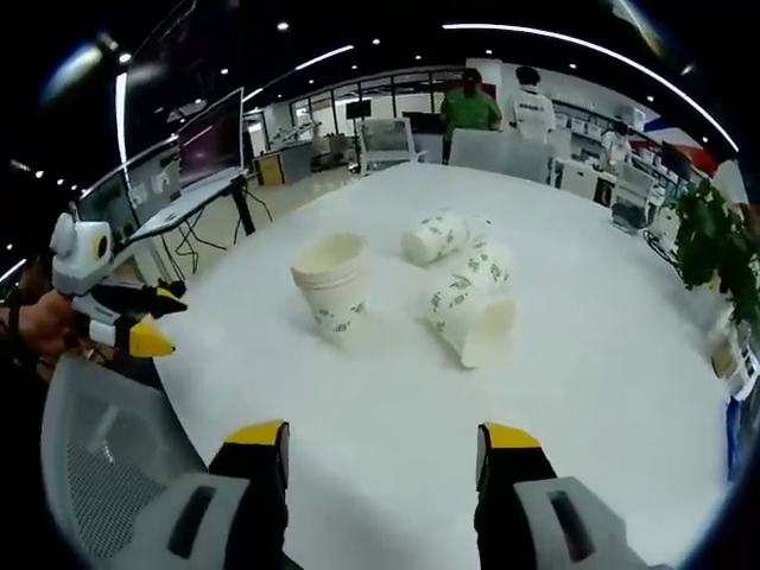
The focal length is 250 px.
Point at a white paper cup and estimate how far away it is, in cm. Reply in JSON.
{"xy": [330, 273], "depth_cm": 19.9}
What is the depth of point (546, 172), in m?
0.744
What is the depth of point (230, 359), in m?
0.263
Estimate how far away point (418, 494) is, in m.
0.147
